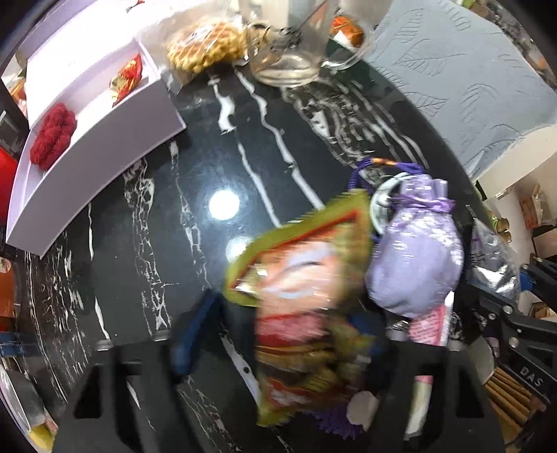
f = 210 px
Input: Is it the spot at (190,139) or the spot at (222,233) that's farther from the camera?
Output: The spot at (190,139)
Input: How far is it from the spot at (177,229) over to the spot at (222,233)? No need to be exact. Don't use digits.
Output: Three centimetres
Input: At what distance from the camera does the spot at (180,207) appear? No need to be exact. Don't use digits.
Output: Fourteen centimetres
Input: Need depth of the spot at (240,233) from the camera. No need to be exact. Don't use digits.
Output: Thirteen centimetres
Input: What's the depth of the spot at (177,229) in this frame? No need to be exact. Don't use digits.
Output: Thirteen centimetres
